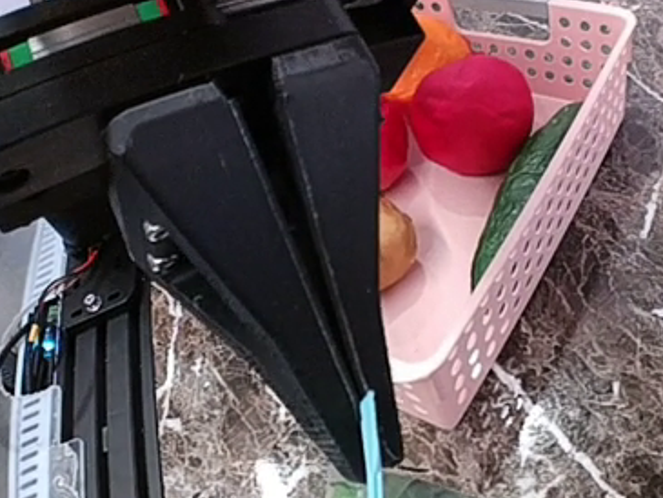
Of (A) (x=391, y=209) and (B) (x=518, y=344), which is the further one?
(A) (x=391, y=209)

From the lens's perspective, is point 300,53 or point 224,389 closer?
point 300,53

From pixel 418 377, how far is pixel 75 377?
28.4cm

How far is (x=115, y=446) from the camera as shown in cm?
37.0

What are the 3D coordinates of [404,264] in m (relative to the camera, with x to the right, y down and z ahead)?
(0.041, 0.009, 0.354)

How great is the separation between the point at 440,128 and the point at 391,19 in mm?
248

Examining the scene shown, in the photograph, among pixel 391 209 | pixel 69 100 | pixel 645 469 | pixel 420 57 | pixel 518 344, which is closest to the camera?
pixel 69 100

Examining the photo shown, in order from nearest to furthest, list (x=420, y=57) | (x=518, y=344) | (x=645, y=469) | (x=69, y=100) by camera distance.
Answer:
(x=69, y=100) → (x=645, y=469) → (x=518, y=344) → (x=420, y=57)

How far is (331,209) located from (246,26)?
3.5 cm

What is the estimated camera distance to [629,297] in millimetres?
321

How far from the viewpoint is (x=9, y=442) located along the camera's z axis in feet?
1.311

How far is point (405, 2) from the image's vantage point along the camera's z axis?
0.436 feet

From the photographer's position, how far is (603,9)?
364 millimetres

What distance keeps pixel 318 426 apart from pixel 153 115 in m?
0.063

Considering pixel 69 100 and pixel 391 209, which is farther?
pixel 391 209

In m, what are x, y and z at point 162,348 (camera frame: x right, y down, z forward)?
(-0.115, 0.065, 0.409)

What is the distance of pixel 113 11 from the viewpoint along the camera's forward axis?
98 millimetres

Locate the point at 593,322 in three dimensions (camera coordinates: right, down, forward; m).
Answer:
(0.143, 0.038, 0.319)

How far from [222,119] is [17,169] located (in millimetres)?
37

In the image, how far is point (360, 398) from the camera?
4.31 inches

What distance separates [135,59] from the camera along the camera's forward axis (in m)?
0.095

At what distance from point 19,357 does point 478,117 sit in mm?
388

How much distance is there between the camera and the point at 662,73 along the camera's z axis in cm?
43.0
